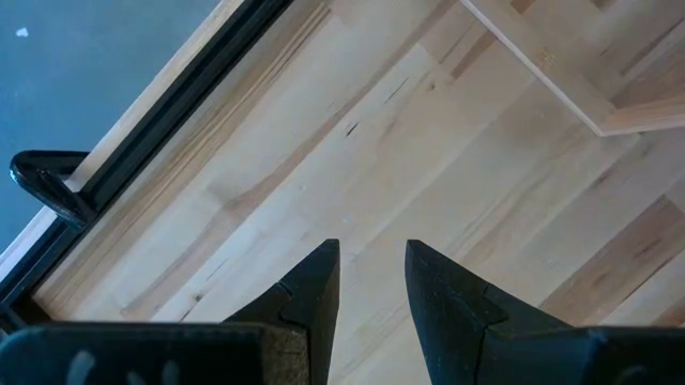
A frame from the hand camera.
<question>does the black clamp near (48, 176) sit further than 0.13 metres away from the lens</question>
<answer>yep</answer>
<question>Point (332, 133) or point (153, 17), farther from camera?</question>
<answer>point (153, 17)</answer>
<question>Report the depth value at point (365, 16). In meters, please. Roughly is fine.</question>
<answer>around 0.28 metres</answer>
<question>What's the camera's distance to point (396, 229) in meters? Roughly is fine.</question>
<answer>around 0.29 metres</answer>
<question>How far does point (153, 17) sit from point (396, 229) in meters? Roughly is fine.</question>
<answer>around 1.23 metres</answer>
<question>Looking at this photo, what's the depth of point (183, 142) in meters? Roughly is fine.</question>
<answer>around 0.29 metres</answer>
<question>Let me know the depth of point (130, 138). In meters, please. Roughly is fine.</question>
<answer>around 0.28 metres</answer>
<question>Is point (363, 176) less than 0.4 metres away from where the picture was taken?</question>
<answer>yep</answer>
